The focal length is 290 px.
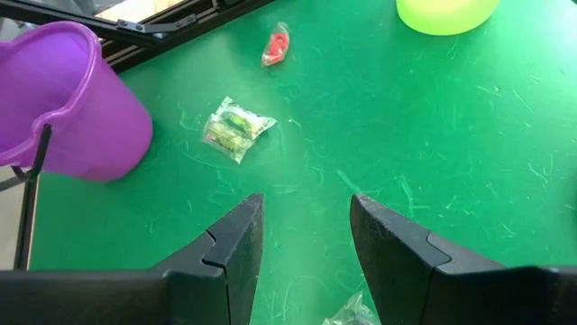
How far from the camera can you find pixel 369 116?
0.322 meters

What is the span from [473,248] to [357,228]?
8.15 inches

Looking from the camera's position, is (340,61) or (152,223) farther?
(340,61)

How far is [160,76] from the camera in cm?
43.5

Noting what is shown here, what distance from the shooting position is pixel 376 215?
8.5cm

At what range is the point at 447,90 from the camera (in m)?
0.311

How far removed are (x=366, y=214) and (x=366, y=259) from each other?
1.5 centimetres

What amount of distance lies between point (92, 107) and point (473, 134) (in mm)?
367

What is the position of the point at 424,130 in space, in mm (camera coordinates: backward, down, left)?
(-300, -32, -140)

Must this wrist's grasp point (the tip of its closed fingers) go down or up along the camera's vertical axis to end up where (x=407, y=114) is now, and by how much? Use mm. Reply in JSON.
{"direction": "up", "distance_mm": 69}

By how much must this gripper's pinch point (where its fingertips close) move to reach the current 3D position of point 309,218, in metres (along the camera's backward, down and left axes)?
(-0.184, 0.038, -0.011)

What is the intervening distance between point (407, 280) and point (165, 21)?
0.527 metres

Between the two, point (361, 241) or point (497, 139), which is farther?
point (497, 139)

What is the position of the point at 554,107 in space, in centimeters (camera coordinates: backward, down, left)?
(-27.6, -5.1, -25.4)

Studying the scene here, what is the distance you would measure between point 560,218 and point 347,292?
0.186 metres

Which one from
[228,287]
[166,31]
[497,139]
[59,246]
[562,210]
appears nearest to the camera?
[228,287]

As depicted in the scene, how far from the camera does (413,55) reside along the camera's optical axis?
34.0 cm

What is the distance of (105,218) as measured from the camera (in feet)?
1.164

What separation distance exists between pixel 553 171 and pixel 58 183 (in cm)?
56.8

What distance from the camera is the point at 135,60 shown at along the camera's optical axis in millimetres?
457

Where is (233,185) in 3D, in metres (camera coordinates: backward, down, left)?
(-0.329, 0.027, 0.062)

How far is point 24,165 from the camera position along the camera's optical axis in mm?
256

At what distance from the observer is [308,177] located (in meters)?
0.310

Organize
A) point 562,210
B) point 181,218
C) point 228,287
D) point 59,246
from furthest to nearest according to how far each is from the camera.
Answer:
point 59,246 > point 181,218 > point 562,210 > point 228,287

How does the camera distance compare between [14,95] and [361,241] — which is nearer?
[361,241]

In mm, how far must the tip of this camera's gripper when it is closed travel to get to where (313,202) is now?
191

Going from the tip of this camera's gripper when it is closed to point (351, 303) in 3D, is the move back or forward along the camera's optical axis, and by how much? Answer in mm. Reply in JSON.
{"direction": "forward", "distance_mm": 143}
